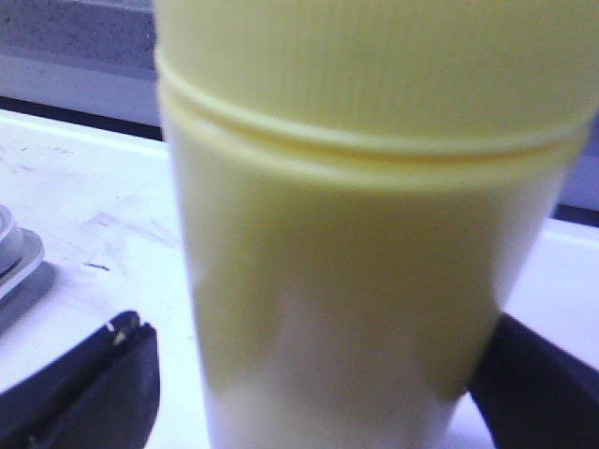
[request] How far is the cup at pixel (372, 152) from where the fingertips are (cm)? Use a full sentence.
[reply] The cup is located 6.0 centimetres from the end effector's fingertips.
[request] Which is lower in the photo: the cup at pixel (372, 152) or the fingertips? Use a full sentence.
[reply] In the photo, the fingertips appear lower than the cup at pixel (372, 152).
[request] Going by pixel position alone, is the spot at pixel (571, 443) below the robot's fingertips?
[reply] Yes.
